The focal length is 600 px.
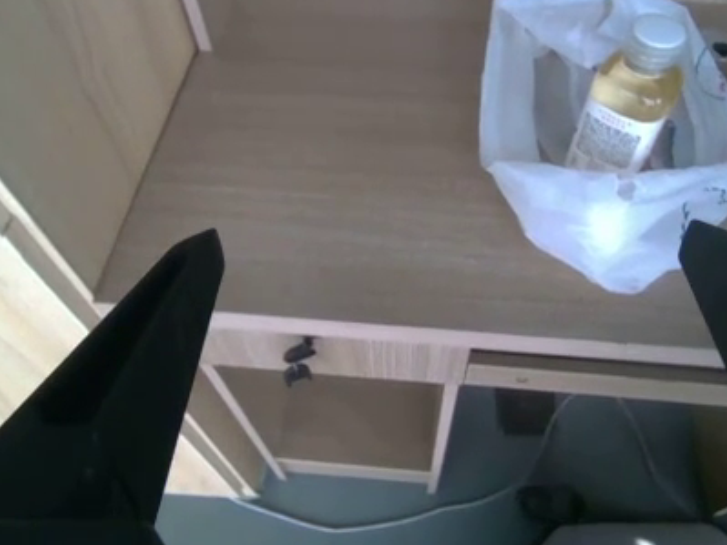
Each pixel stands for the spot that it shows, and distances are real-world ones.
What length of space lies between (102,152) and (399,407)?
0.718 m

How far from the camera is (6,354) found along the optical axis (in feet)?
1.959

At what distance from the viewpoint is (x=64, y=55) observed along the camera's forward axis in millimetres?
458

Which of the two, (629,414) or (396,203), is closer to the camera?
(396,203)

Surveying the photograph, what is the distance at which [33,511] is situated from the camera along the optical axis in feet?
0.242

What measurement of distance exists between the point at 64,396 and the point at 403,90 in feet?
2.004

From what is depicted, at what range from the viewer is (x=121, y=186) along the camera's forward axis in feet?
1.815

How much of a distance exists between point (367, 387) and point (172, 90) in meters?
0.642

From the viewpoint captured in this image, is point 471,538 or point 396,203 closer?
point 396,203

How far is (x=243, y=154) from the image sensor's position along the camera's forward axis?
606 mm

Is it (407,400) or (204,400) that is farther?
(407,400)

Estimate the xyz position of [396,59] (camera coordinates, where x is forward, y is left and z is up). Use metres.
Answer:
(0.682, -0.036, 0.238)

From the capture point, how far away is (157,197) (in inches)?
22.72

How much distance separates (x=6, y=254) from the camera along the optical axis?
439 millimetres

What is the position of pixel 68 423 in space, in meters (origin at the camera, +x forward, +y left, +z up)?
(0.084, 0.040, -0.021)

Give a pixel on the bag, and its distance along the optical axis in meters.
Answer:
(613, 206), 0.425 meters

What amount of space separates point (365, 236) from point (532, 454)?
76.5 cm

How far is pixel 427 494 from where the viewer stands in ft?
3.630
